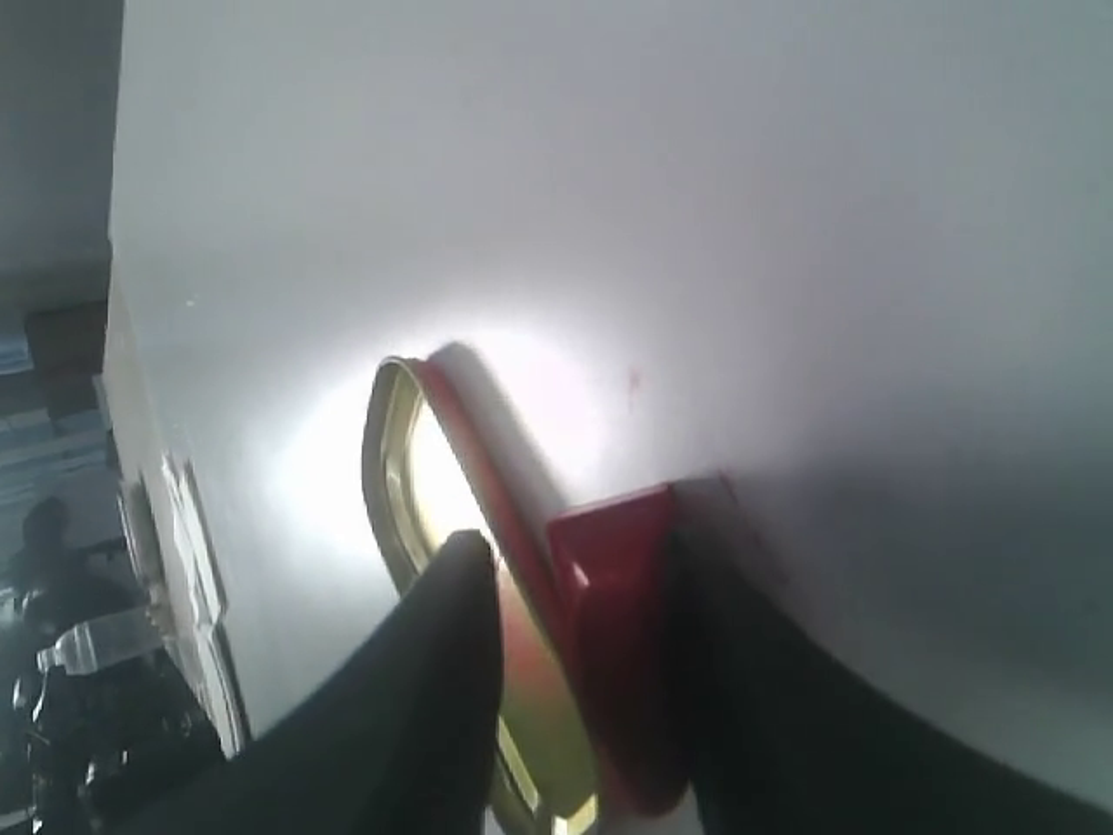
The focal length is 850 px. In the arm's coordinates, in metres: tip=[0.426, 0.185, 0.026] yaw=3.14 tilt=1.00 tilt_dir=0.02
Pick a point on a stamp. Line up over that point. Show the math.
Stamp: pixel (618, 661)
Spot straight below the gripper: (647, 586)
Gap right in the image ≈ 0.016 m, after correcting for the viewing angle (in raw pixels, the point is left of the landing spot)
Gap up in the image ≈ 0.006 m, after correcting for the viewing angle (in raw pixels, the point is below the landing spot)
Image right, in the arm's axes = (cos(yaw), sin(yaw)) = (cos(3.14), sin(3.14)) = (-1.000, 0.002)
Image up, in the arm's axes = (-sin(yaw), cos(yaw)) = (-0.002, -1.000)
Move = gap right × image right + gap up × image up = 0.016 × (-1.000, 0.002) + 0.006 × (-0.002, -1.000) = (-0.016, -0.006) m
Target = tip + move = (0.426, 0.185) + (-0.016, -0.006) = (0.410, 0.179) m
Length of the move = √((-0.016)² + (-0.006)²) = 0.017 m
Lined up before moving (within 0.02 m)? 0.017 < 0.02, so yes
